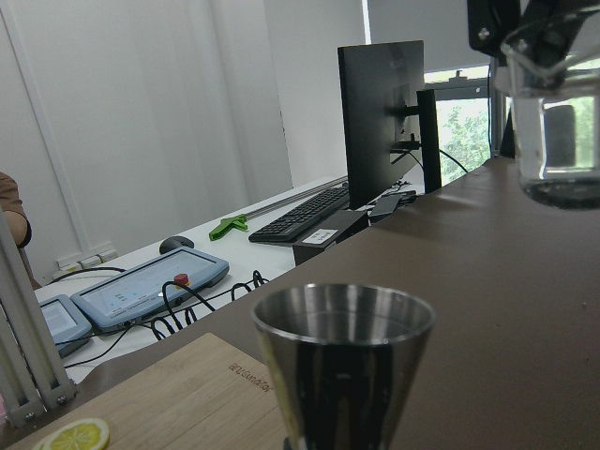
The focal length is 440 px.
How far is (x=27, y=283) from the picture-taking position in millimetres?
452

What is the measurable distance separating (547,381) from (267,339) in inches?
12.52

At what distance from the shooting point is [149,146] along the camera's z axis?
2.543 m

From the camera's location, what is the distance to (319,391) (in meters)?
0.243

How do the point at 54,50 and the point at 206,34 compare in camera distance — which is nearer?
the point at 54,50

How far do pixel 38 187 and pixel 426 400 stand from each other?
2294mm

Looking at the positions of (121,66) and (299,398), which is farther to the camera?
(121,66)

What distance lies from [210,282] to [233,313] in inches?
13.14

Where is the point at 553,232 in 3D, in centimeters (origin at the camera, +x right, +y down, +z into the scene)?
(42.4, 0.9, 72.9)

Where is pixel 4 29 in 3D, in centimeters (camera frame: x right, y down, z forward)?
(-135.8, -90.8, 198.1)

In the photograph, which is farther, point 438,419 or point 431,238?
point 431,238

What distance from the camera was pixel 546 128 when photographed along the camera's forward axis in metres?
0.148

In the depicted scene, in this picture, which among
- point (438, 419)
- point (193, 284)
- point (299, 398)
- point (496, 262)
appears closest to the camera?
point (299, 398)

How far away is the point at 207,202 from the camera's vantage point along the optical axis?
9.394 ft

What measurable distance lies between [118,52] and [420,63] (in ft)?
6.034

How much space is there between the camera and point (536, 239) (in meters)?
0.715

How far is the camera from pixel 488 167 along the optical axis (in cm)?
116.1

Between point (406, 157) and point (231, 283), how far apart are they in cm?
53.8

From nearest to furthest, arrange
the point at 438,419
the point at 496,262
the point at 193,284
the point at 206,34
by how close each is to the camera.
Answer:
the point at 438,419 → the point at 496,262 → the point at 193,284 → the point at 206,34

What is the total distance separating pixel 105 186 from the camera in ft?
7.873

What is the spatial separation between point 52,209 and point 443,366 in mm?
2285

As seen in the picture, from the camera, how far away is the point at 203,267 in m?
0.990

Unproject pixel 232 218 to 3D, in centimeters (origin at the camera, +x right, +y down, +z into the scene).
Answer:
(-21.0, -2.6, 134.1)
